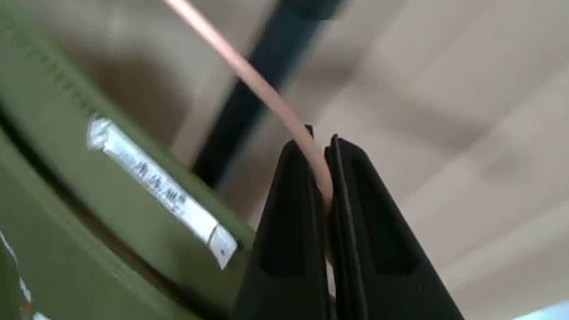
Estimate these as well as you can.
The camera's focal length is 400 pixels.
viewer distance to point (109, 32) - 45.8cm
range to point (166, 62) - 48.6cm
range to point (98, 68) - 50.2cm
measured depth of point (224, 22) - 44.3cm
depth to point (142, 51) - 47.5cm
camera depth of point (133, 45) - 47.0cm
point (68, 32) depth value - 46.0cm
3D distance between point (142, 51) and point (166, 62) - 2.9cm
